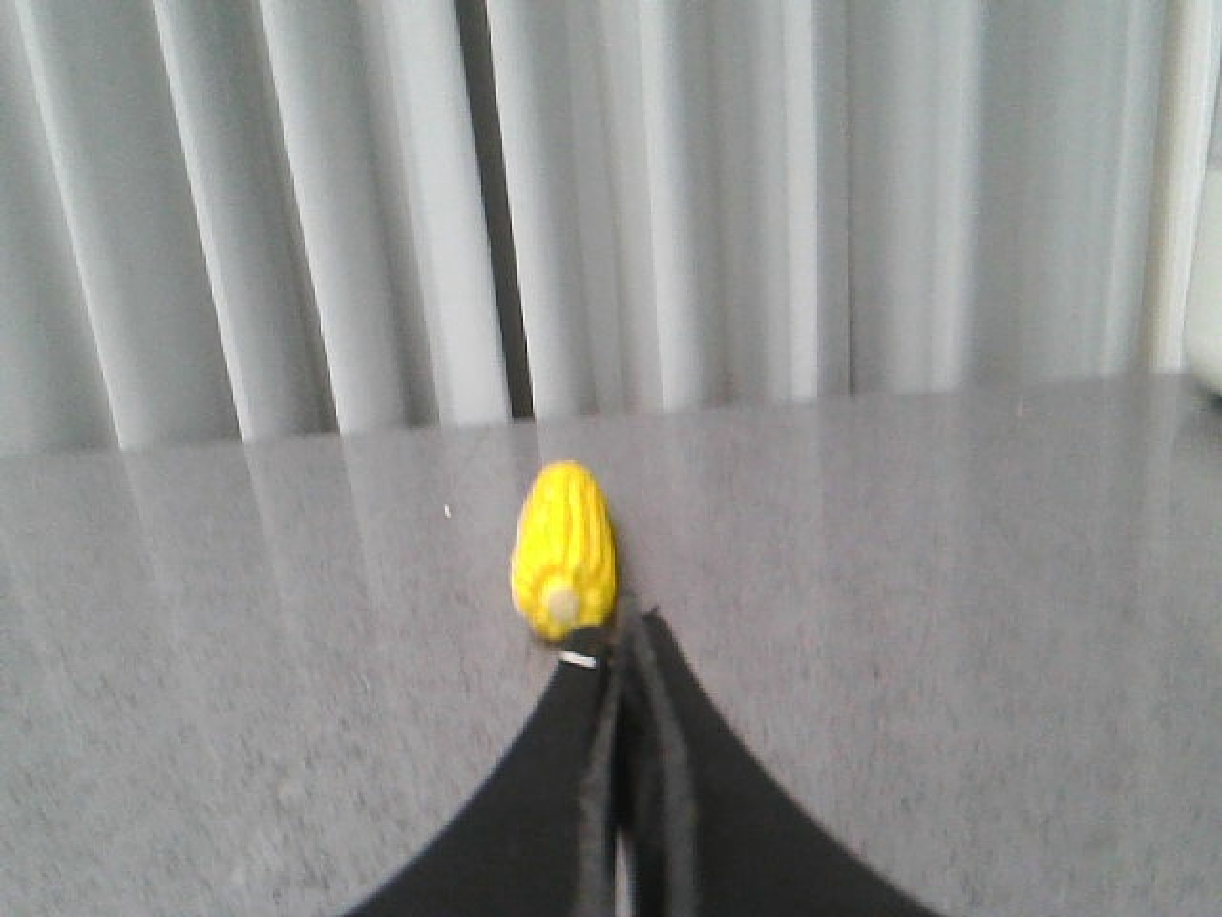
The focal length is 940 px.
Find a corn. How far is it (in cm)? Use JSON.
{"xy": [562, 574], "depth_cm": 42.4}
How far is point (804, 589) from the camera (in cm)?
47.1
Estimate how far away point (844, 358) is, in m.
0.787
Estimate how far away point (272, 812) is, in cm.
34.3
